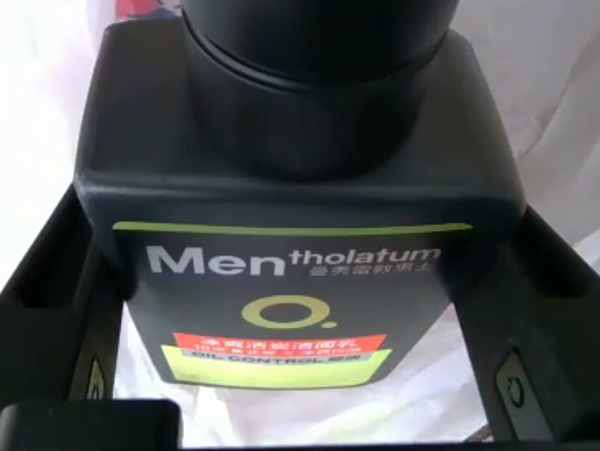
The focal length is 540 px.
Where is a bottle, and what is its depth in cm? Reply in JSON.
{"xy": [295, 181], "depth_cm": 7.7}
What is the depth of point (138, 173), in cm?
7.8
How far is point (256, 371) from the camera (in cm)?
13.4
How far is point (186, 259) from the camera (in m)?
0.090
